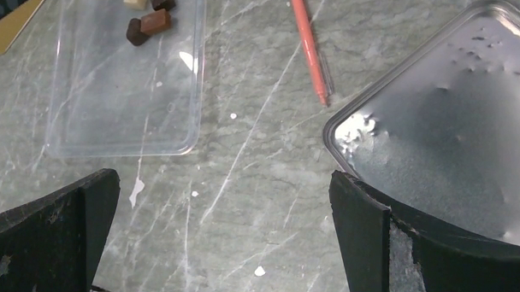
Question: Is the shallow metal tin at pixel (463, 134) found on the right side of the jaws from the camera's view?
[1] Yes [2] No
Answer: 1

Question: Determine the axial distance between the fingertips and the shallow metal tin.
[1] 16.1 cm [2] 11.1 cm
Answer: 2

